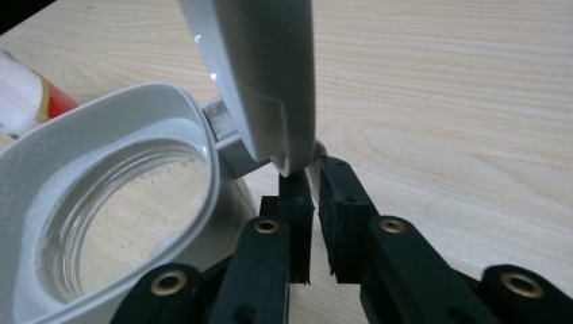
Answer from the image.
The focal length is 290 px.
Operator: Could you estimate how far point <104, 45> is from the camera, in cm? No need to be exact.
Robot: 37
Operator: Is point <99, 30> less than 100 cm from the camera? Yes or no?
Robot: Yes.
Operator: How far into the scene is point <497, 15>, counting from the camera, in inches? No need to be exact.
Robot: 10
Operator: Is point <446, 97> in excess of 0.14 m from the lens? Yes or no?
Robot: Yes.
